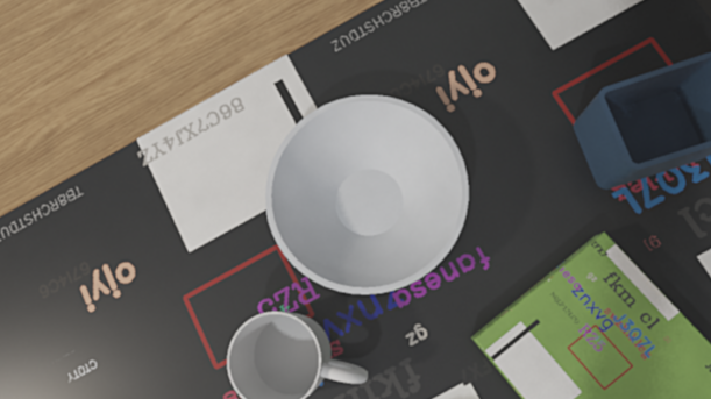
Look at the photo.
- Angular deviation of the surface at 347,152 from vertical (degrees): 52°
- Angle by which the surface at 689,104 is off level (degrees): 89°
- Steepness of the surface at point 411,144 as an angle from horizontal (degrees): 41°
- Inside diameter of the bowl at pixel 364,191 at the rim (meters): 0.150 metres
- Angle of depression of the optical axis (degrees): 76°
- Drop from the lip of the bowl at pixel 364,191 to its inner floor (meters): 0.040 metres
